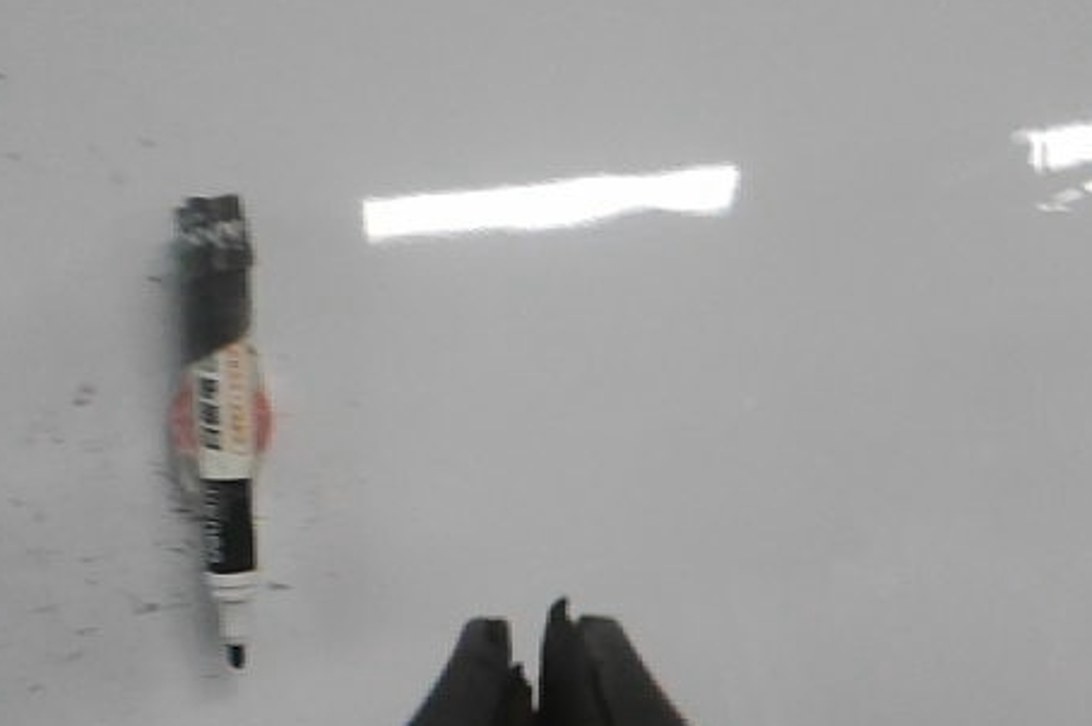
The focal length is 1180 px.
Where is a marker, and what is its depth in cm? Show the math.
Position in the image: (222, 417)
Edges: (216, 611), (226, 195)
Apparent size = √((226 − 216)² + (611 − 195)²) = 416 px
Actual size ≈ 12.1 cm
Distance = focal length × actual size ÷ apparent size = 1180 × 12.1 ÷ 416 = 34.3 cm
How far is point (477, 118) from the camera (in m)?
0.369
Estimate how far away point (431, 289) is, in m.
0.373
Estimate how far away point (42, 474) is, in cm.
35.6
